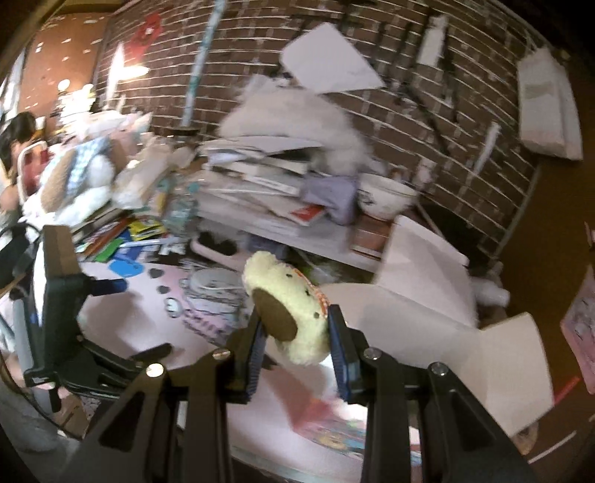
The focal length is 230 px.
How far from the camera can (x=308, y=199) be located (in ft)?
1.317

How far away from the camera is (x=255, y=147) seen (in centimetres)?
38.3

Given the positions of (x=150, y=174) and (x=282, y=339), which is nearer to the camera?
(x=282, y=339)

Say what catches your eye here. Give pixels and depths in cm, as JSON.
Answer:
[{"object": "cream plush toy", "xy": [294, 297], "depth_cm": 10.8}, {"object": "pink desk mat", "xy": [180, 342], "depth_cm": 26.0}]

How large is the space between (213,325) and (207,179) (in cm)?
31.4

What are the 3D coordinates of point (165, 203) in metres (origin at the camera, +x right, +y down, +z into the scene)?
(-0.288, -0.107, 0.432)

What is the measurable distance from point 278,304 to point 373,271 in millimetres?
282

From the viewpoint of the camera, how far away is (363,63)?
17.87 inches

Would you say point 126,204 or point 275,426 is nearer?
point 275,426

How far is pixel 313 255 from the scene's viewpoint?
44.8 cm

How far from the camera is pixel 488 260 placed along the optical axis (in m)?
0.445

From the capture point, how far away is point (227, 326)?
0.305 m

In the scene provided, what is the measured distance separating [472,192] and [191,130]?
865 millimetres

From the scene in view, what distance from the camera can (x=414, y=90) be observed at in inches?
17.74

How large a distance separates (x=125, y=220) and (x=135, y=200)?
88mm

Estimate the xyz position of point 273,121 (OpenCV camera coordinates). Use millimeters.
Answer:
(-53, -291, 449)

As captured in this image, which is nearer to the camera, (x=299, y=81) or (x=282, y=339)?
(x=282, y=339)

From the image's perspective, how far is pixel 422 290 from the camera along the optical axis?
8.89 inches
